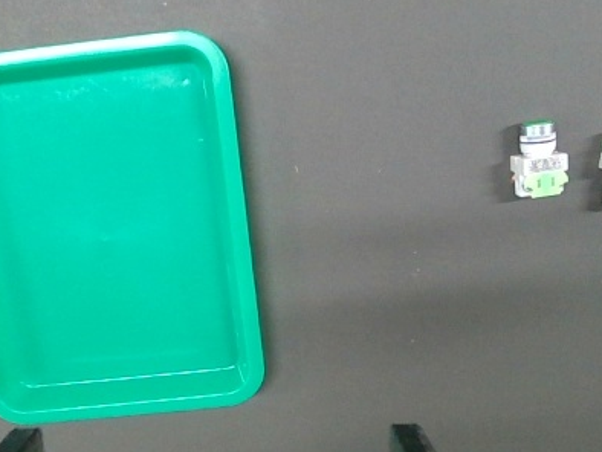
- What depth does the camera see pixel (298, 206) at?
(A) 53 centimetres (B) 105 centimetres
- (A)
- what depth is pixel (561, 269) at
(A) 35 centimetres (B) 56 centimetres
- (B)
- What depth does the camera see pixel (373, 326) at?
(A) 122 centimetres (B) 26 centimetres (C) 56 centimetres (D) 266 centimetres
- (C)
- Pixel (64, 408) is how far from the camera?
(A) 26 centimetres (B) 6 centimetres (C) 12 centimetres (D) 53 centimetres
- (D)
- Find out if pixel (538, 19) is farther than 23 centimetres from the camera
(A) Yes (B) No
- (A)
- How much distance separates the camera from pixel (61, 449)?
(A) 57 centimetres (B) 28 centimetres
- (A)
